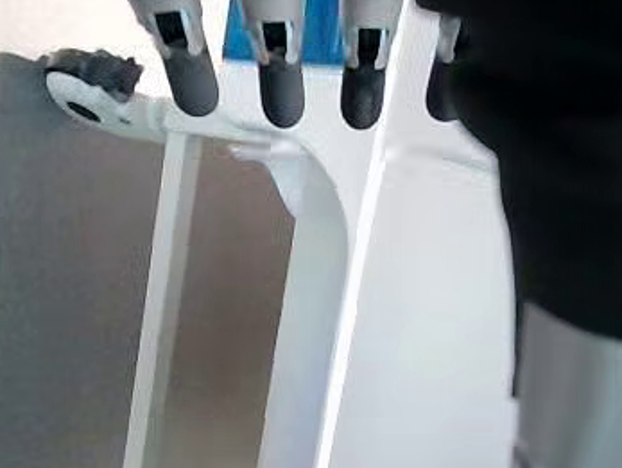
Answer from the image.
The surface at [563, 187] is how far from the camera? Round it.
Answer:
Estimated at 6 cm.
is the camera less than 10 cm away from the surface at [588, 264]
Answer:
Yes.
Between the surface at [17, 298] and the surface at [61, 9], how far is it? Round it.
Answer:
34 cm or so.
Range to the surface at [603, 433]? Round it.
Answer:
It's roughly 7 cm from the lens.
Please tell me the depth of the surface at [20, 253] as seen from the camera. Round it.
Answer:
Depth: 68 cm.
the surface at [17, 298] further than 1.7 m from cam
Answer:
No.
